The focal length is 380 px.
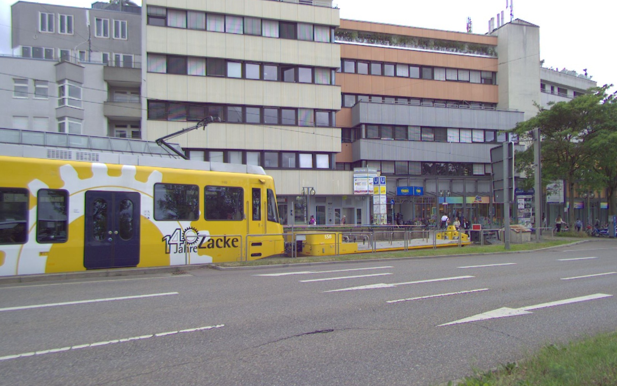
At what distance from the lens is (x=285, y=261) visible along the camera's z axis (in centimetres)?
1287

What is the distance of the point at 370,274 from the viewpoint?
10006 millimetres

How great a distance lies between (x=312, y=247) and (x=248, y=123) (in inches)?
797

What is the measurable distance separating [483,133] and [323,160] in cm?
2192

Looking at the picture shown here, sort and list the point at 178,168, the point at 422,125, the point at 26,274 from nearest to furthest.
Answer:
1. the point at 26,274
2. the point at 178,168
3. the point at 422,125

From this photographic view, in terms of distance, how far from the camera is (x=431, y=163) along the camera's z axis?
4412 centimetres

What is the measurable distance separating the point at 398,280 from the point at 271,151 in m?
28.9

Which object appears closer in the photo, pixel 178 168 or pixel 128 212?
pixel 128 212

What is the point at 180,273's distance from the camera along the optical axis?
10.7 metres

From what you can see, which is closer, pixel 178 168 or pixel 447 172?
pixel 178 168

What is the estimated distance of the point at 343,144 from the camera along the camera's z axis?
4341 cm

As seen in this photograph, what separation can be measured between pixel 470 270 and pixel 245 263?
263 inches

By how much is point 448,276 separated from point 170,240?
853 centimetres

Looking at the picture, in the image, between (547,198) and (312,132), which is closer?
(312,132)

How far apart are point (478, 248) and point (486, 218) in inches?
1172

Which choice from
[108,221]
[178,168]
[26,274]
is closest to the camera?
[26,274]

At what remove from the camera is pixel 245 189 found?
45.9 ft

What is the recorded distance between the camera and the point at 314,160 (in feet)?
117

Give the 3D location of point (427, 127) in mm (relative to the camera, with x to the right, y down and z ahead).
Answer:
(14433, -7636, 47185)

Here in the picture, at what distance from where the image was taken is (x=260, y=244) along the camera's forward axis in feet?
46.9

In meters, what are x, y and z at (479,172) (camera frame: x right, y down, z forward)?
(19.96, -2.28, 45.66)

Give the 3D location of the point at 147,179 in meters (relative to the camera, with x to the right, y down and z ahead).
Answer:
(-5.14, -0.40, 12.02)

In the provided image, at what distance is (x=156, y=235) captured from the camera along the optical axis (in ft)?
39.4
